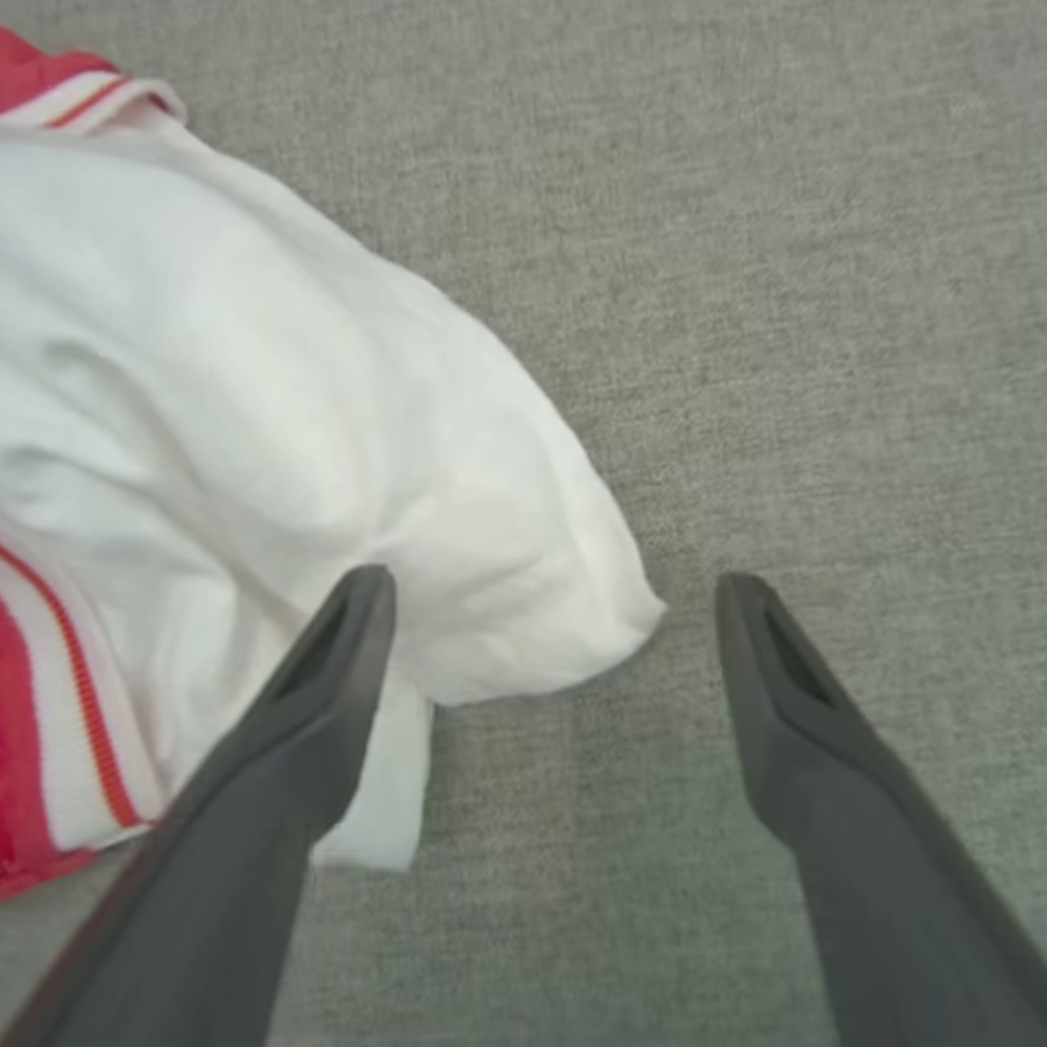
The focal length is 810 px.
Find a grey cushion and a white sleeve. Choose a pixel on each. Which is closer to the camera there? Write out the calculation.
Grey cushion: at (1010, 252), depth ≈ 12.0 cm
White sleeve: at (191, 387), depth ≈ 9.7 cm
Comparison: 9.7 < 12.0
Closer: white sleeve
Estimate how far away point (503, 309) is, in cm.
12.8
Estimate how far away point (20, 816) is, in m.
0.12
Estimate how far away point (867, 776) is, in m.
0.07
